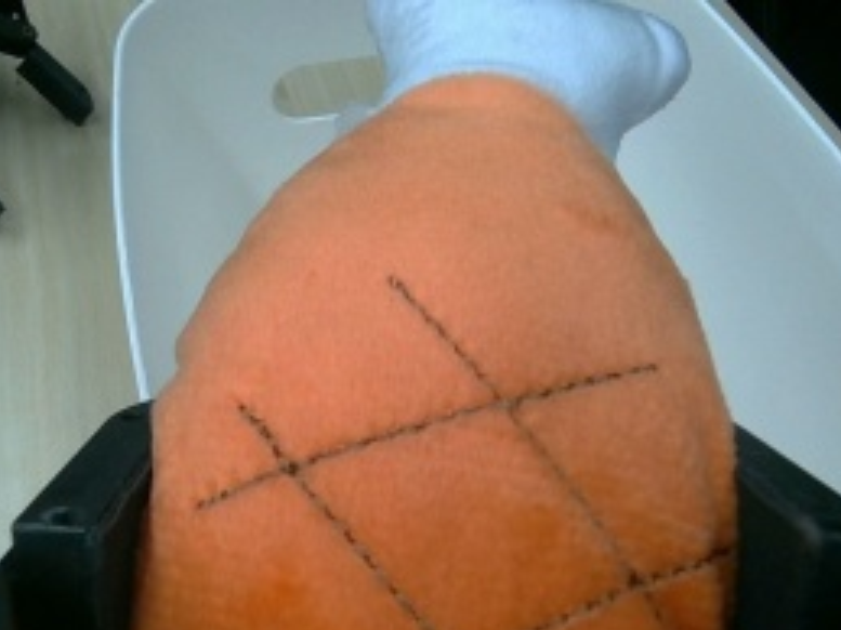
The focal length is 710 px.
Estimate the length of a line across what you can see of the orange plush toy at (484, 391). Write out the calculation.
True size ~ 6.1 cm
Endpoints: (163, 391), (719, 391)
Apparent size = 719 - 163 = 556 px
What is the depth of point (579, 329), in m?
0.07
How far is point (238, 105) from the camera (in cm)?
26.6
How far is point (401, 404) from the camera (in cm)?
6.8
